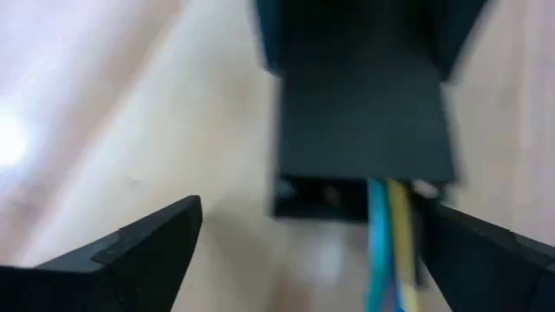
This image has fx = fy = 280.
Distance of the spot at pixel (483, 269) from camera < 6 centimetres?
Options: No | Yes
No
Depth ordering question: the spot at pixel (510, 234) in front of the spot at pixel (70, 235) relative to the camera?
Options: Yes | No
Yes
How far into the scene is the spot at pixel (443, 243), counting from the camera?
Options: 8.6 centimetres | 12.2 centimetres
8.6 centimetres
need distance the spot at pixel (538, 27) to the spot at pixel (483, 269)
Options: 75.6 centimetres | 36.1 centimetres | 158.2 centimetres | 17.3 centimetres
17.3 centimetres
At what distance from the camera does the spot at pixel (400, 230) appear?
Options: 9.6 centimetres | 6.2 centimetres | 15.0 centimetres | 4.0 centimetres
9.6 centimetres
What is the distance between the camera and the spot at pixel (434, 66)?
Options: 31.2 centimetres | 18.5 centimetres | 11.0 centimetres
11.0 centimetres
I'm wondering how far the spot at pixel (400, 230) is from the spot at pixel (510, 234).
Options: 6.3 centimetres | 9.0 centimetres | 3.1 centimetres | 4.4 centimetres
3.1 centimetres
